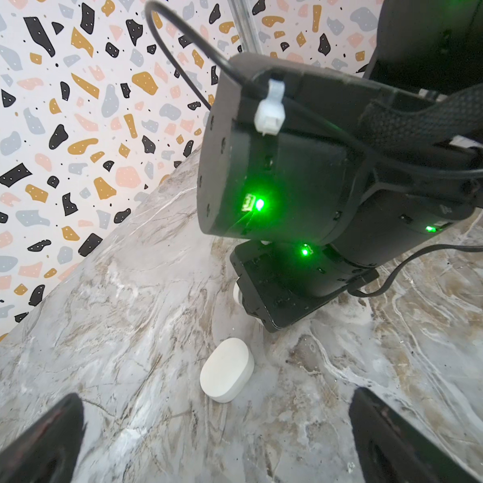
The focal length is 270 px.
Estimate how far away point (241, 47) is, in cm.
76.9
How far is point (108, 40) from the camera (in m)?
0.561
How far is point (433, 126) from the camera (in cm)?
9.3
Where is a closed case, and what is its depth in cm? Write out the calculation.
Location: (227, 370)
Opposite edges: (209, 356), (245, 384)
Apparent size = sqrt((245 - 209)^2 + (384 - 356)^2) = 46 px
Real size: about 4.4 cm
Distance = focal length * real size / apparent size = 270 * 4.4 / 46 = 25.8 cm
